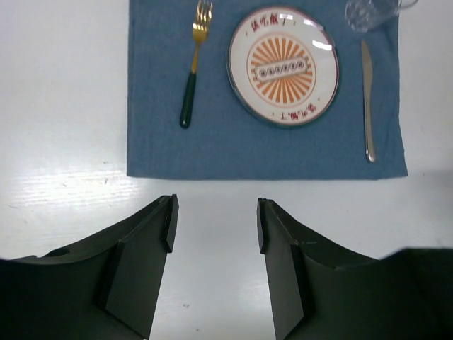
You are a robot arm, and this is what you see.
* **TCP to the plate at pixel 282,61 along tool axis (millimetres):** 350
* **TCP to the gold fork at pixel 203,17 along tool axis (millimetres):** 372
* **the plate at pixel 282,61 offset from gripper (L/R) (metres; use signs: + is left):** -0.09
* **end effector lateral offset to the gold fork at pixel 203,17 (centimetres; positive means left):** 3
